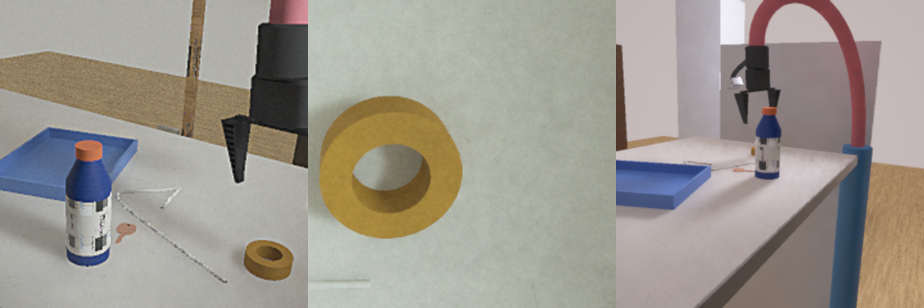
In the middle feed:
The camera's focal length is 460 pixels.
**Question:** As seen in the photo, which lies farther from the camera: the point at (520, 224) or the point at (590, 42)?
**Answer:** The point at (520, 224).

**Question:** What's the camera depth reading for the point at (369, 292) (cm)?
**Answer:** 23.1 centimetres.

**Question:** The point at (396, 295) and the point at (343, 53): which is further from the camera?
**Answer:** The point at (396, 295).

